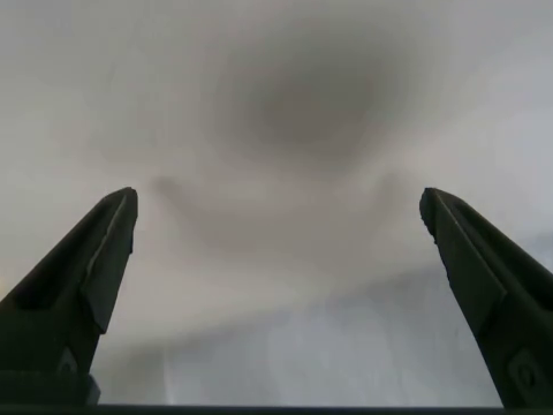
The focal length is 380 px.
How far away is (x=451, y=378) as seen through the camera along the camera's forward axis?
603 millimetres

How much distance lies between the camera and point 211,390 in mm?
837

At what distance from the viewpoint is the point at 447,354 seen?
2.015 feet

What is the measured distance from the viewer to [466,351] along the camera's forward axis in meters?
0.599

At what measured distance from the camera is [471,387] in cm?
58.5

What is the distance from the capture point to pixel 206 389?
0.841 meters

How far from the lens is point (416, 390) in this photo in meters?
0.626
